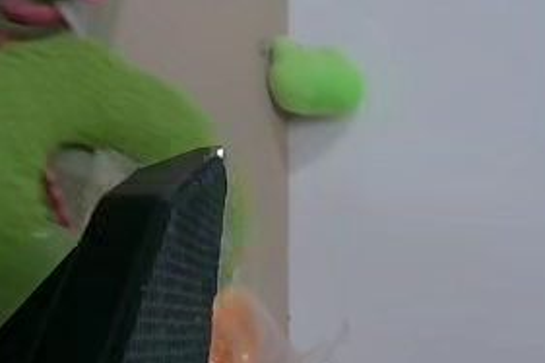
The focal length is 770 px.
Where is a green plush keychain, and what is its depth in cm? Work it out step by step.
Pixel: (311, 80)
Edges: (268, 76), (361, 76)
Size in pixels = 361 - 268 = 93 px
True size: about 9.1 cm
Distance = focal length * true size / size in pixels = 770 * 9.1 / 93 = 75.3 cm
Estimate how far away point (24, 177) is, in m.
0.14
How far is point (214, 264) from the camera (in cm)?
9.8
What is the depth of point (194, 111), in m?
0.16
